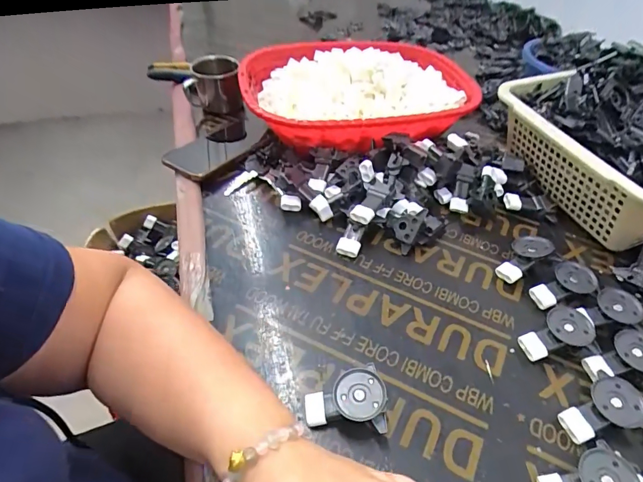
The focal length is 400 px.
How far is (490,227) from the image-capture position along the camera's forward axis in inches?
19.98

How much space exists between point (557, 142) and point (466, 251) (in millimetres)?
185

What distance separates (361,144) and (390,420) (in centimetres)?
36.5

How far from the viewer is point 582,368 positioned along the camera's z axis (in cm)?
36.6

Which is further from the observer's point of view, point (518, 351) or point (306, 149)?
point (306, 149)

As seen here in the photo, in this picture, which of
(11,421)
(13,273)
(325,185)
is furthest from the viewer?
(325,185)

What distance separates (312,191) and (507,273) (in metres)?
0.26

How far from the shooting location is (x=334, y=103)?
62.3cm

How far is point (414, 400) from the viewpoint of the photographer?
35.2 centimetres

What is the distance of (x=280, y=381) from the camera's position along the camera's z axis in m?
0.37

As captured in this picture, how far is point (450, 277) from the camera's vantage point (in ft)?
1.46

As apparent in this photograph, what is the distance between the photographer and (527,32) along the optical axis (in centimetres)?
95.8

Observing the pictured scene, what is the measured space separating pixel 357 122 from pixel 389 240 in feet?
0.52

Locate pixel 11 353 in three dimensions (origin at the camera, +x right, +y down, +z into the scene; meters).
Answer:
(-0.197, 0.072, 0.278)

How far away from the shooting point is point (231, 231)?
505 mm

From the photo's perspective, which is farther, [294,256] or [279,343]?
[294,256]

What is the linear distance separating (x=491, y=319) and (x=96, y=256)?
0.39 m

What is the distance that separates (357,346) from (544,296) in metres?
0.21

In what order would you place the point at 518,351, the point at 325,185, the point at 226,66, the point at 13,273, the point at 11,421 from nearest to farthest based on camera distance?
the point at 11,421 < the point at 13,273 < the point at 518,351 < the point at 325,185 < the point at 226,66

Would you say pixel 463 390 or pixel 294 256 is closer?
pixel 463 390

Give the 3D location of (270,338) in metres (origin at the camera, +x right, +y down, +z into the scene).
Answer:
(-0.049, 0.095, 0.396)

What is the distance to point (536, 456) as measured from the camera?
317mm

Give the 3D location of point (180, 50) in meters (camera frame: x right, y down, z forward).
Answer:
(-0.299, -0.408, 0.891)
